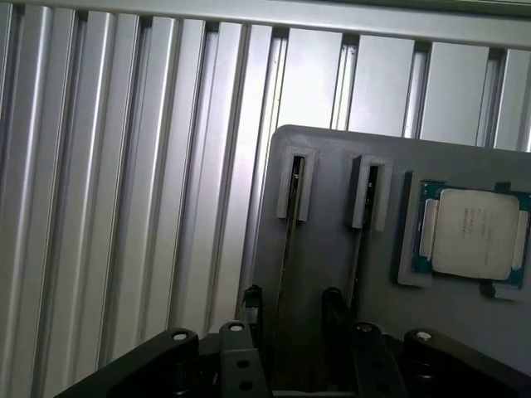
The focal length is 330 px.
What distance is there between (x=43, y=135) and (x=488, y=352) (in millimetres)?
278

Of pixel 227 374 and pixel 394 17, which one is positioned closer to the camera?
pixel 227 374

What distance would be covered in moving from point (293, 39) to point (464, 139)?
0.358 feet

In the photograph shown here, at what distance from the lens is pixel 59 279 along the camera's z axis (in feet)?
0.639

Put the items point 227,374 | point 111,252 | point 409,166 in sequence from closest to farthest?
point 227,374 → point 409,166 → point 111,252

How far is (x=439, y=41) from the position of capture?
0.178 meters

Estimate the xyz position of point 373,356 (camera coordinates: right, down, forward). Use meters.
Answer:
(0.029, 0.042, 0.088)

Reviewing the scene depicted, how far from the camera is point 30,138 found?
196 millimetres

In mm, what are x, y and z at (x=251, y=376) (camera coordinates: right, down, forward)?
(-3, 42, 79)

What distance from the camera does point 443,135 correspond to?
0.177m

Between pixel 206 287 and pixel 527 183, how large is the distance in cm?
17.7

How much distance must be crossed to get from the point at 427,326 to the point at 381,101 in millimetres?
124

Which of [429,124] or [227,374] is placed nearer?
[227,374]

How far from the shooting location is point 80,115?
194mm

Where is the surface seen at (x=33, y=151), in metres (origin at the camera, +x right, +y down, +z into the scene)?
(-0.140, -0.031, 0.196)

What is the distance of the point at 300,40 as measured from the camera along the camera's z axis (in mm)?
183

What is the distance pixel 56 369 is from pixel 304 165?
0.628 ft

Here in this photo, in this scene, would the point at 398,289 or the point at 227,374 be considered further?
the point at 398,289

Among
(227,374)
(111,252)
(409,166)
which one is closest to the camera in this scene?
(227,374)

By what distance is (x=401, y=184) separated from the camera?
16.9 centimetres

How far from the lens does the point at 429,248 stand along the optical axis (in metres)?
0.158

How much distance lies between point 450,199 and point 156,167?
15.8 centimetres

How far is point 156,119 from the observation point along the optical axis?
19.0 centimetres
